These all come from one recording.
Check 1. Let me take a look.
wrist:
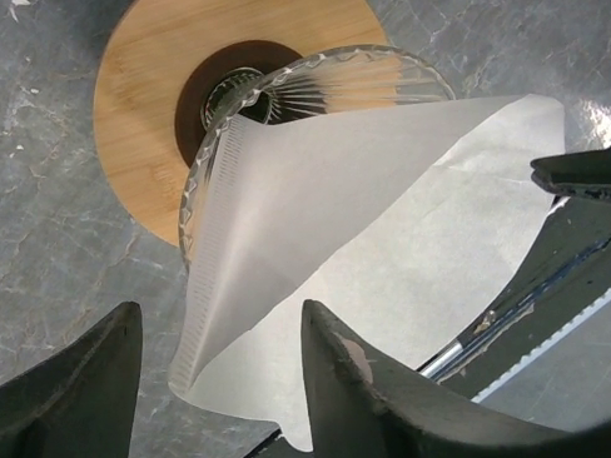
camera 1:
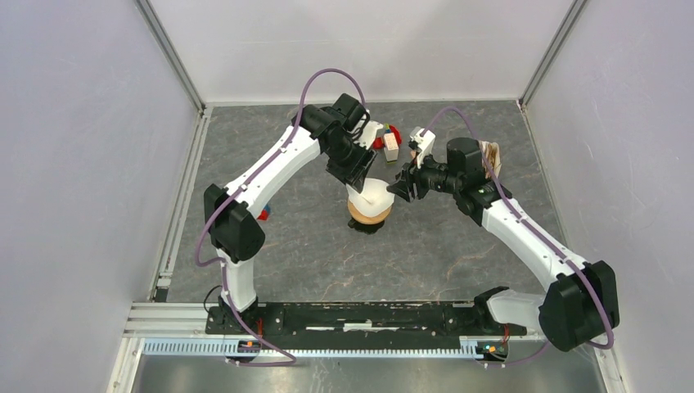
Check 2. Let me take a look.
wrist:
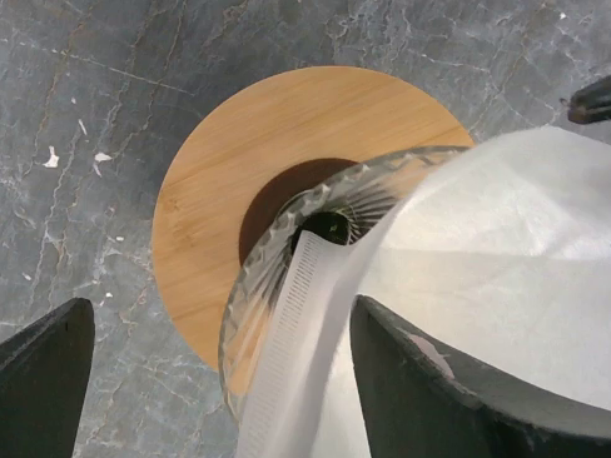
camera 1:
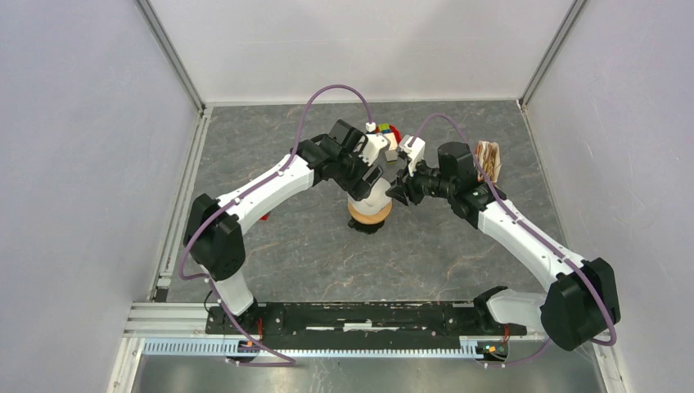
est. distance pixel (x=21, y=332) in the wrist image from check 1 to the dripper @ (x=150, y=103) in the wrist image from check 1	205 mm.
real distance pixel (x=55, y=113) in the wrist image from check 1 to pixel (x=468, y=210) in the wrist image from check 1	214 mm.
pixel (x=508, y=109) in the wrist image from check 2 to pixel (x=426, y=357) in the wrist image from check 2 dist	220 mm.
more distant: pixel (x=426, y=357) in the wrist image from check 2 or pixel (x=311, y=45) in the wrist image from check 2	Pixel (x=311, y=45) in the wrist image from check 2.
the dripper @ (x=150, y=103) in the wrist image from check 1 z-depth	192 mm.
